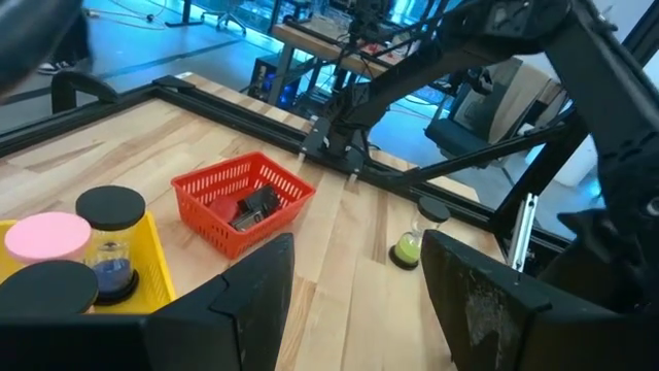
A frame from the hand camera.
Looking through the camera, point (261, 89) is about 2.42 meters away.
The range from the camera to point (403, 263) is 0.48 meters.
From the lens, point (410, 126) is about 3.39 meters away.
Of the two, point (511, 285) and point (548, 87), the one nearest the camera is point (511, 285).
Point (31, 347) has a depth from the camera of 0.03 meters.
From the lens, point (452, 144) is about 2.26 meters away.
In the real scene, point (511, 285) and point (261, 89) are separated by 2.53 meters, point to point.
